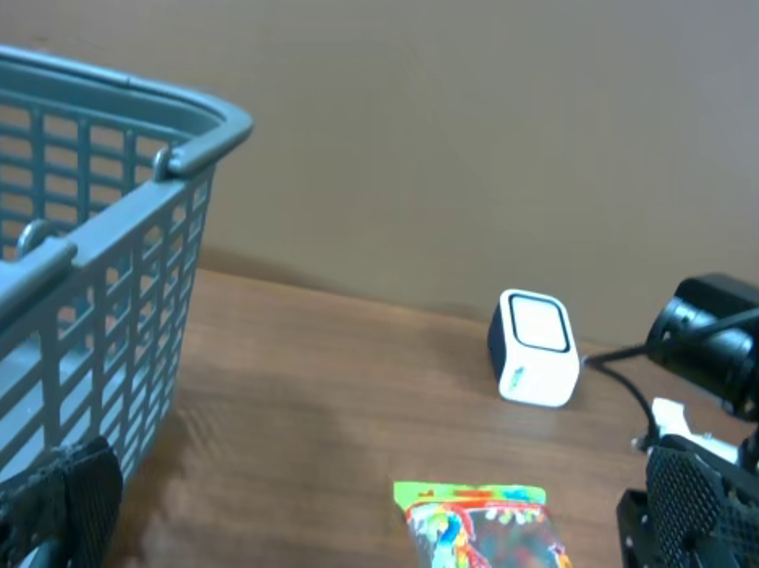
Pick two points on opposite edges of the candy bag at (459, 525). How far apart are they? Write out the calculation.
Physical size ≈ 12.0 cm
Endpoints: (408, 525), (552, 525)
Size in the image = 552 − 408 = 144 px
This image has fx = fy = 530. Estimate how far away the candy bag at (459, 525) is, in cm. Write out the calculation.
Depth = focal length × physical size / size in the image = 530 × 12.0 / 144 = 44.2 cm
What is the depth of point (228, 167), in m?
0.658
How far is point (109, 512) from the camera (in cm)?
9.2
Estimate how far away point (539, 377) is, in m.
0.596
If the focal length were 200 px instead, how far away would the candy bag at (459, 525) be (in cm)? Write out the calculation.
Depth = focal length × physical size / size in the image = 200 × 12.0 / 144 = 16.7 cm
